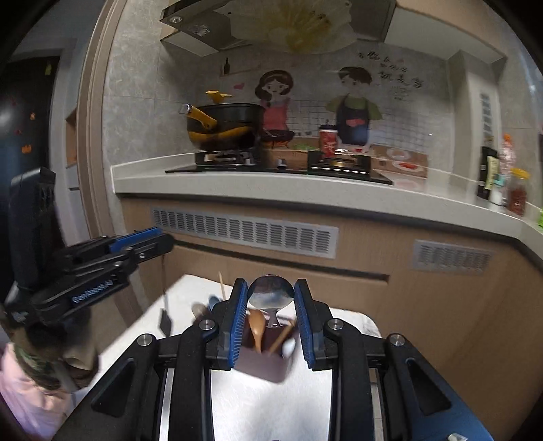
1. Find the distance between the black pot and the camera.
About 61.9 cm
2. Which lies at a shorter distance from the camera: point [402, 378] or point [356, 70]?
Point [402, 378]
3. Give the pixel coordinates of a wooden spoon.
[256, 325]
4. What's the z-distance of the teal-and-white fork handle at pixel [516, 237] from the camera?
Teal-and-white fork handle not found
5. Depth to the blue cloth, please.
Not visible
